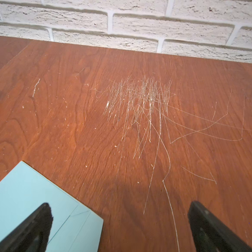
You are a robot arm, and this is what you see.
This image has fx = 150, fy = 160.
Input: Would the gripper still be short of the light blue envelope at (10, 214) after advancing 1.6 centimetres in the direction it points?
Output: yes
Input: Sideways adjustment for the light blue envelope at (10, 214)?
Output: left by 11.3 centimetres
